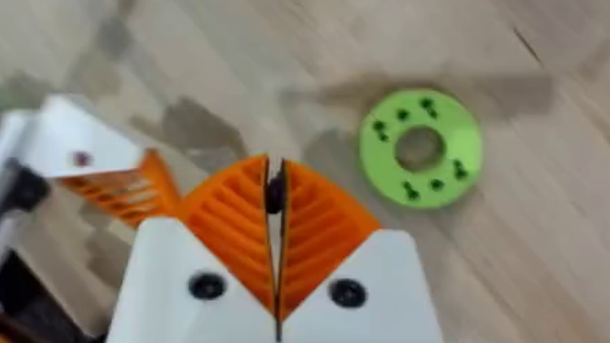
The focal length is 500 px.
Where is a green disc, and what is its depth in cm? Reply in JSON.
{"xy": [427, 188], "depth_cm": 38.0}
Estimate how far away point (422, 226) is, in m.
0.404
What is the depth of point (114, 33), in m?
0.420
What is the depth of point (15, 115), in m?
0.238
